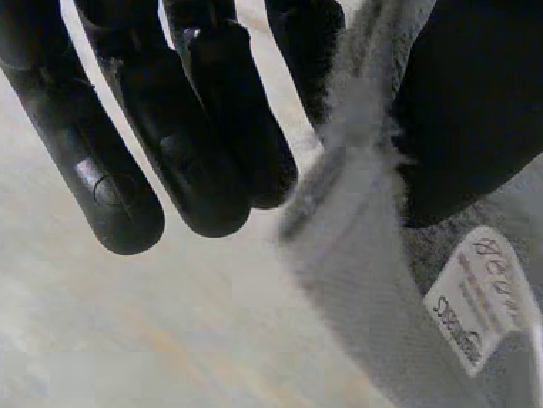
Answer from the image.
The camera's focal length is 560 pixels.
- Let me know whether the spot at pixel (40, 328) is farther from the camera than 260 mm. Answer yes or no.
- Yes.
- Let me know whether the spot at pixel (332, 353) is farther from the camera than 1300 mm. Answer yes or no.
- No.
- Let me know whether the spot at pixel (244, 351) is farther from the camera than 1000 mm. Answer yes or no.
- No.
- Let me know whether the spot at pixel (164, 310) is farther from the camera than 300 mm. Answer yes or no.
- Yes.
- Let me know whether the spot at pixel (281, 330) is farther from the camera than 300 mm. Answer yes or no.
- Yes.
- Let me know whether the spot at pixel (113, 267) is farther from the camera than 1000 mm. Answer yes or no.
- No.
